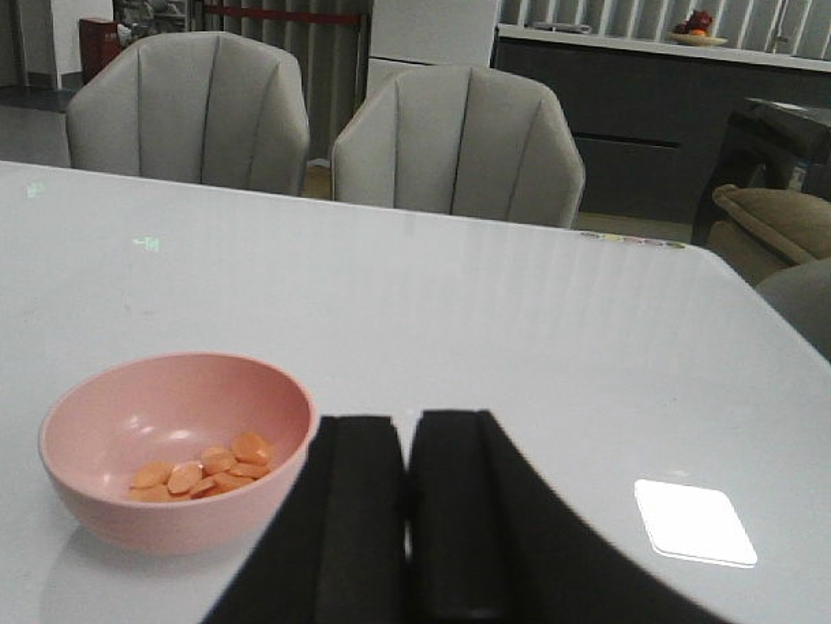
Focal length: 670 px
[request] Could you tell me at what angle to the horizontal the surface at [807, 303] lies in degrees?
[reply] 53
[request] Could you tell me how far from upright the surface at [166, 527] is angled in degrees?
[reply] 16
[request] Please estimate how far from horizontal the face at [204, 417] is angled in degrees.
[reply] 67
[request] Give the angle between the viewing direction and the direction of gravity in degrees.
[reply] 65
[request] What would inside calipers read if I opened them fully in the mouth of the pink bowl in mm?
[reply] 132
